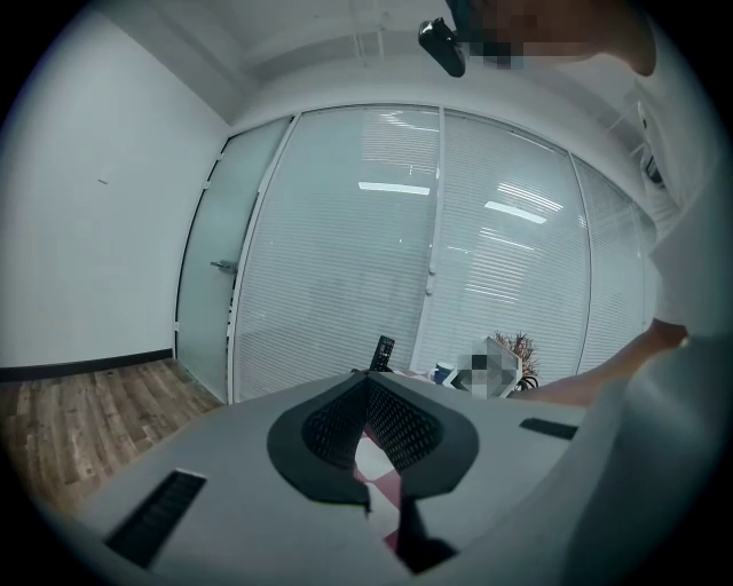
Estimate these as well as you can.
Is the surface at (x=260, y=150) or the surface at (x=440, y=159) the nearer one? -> The surface at (x=440, y=159).
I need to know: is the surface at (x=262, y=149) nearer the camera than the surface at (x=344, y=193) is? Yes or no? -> No.
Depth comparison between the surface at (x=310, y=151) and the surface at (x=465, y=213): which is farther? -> The surface at (x=310, y=151).
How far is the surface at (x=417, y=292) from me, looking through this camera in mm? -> 791 millimeters.
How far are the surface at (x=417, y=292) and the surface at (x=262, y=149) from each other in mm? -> 1564 millimeters.
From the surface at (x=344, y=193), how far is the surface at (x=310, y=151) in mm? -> 473 millimeters.
